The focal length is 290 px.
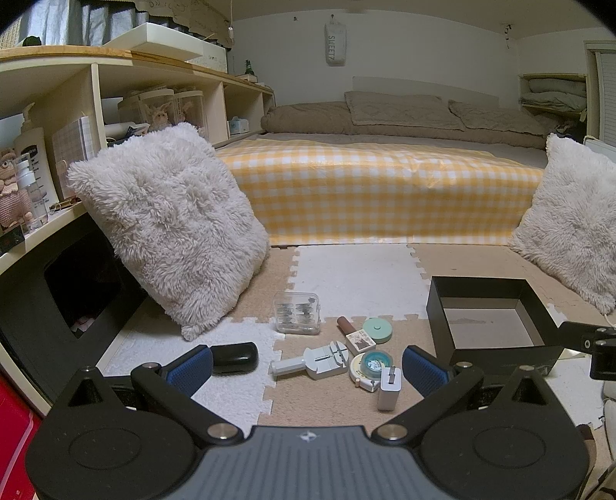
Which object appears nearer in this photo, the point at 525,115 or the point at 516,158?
the point at 516,158

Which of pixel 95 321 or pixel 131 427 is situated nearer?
pixel 131 427

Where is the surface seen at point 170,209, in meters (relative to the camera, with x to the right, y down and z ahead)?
(-0.216, -0.112, 0.409)

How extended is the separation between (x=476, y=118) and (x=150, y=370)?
6.912ft

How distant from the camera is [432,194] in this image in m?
0.618

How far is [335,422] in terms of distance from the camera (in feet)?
1.055

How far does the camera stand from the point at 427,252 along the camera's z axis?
67.0 centimetres

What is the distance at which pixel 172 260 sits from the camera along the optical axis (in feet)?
1.372

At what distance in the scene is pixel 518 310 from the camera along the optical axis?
432 millimetres

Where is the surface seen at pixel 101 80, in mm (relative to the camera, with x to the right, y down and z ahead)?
(-458, -443, 394)

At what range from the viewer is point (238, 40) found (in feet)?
4.898

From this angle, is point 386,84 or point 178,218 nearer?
point 178,218

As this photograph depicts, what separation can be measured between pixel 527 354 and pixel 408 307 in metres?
0.239

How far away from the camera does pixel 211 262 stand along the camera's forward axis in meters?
0.473

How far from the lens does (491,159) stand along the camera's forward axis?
68.1cm

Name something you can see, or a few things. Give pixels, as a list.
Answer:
- clear case (297, 312)

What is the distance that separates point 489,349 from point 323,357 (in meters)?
0.229

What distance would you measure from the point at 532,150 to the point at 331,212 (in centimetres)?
181.0
